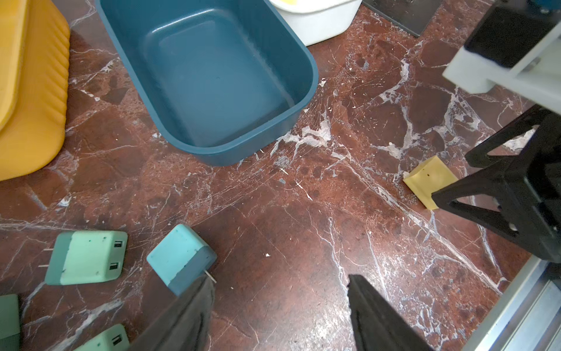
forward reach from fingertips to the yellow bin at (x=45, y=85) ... 16 cm.
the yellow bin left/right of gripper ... Left.
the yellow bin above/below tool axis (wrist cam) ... 7 cm up.
